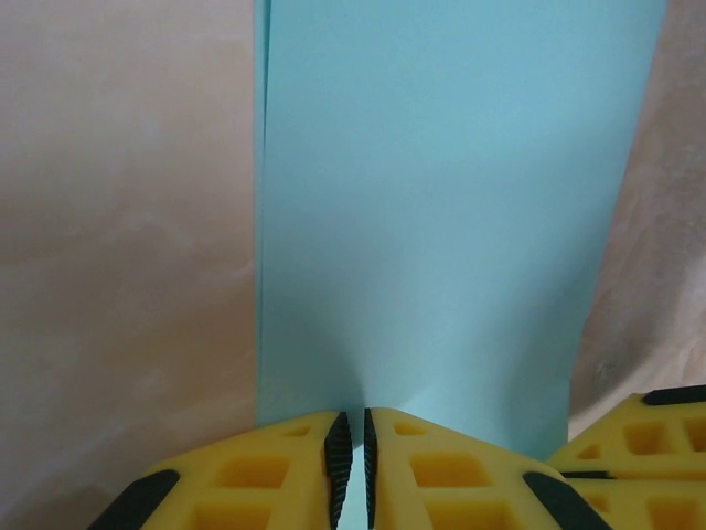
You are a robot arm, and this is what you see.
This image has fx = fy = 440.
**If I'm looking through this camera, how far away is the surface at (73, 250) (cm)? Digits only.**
5.9

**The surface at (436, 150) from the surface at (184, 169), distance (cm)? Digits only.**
4.8

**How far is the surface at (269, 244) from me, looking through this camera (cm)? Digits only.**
7.3

